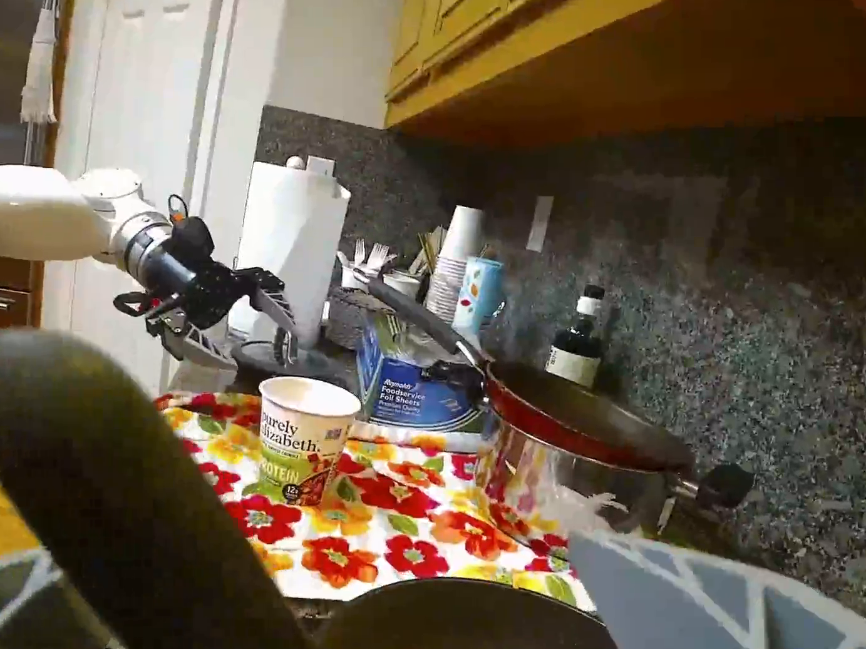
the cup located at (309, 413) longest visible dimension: 11 centimeters
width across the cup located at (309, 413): 7 centimeters
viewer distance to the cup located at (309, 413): 51 centimeters
